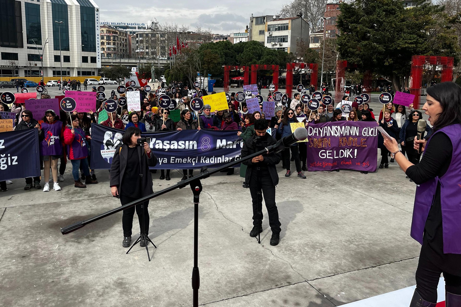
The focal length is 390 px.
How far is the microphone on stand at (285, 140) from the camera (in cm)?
282.6
